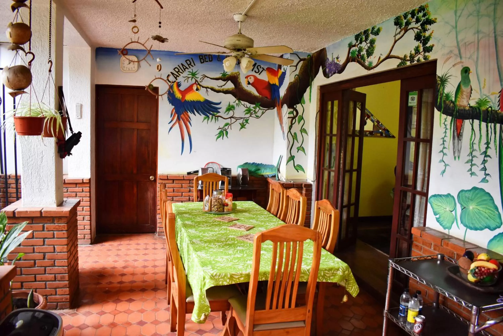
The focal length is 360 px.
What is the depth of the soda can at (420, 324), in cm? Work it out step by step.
Endpoints: (421, 314), (418, 335)
Actual size ≈ 12.8 cm
Size in pixels = √((421 - 418)² + (335 - 314)²) = 21 px
Distance = focal length · actual size / size in pixels = 360 · 12.8 / 21 = 219.4 cm
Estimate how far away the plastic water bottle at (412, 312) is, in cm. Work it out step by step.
Endpoints: (415, 293), (410, 330)
Actual size ≈ 23.2 cm
Size in pixels = √((415 - 410)² + (330 - 293)²) = 37 px
Distance = focal length · actual size / size in pixels = 360 · 23.2 / 37 = 225.7 cm
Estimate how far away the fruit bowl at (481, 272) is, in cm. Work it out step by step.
Endpoints: (465, 274), (498, 274)
Actual size ≈ 18.4 cm
Size in pixels = 498 - 465 = 33 px
Distance = focal length · actual size / size in pixels = 360 · 18.4 / 33 = 200.7 cm
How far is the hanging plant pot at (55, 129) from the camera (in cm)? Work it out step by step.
Endpoints: (43, 128), (66, 128)
Actual size ≈ 16.7 cm
Size in pixels = 66 - 43 = 23 px
Distance = focal length · actual size / size in pixels = 360 · 16.7 / 23 = 261.4 cm
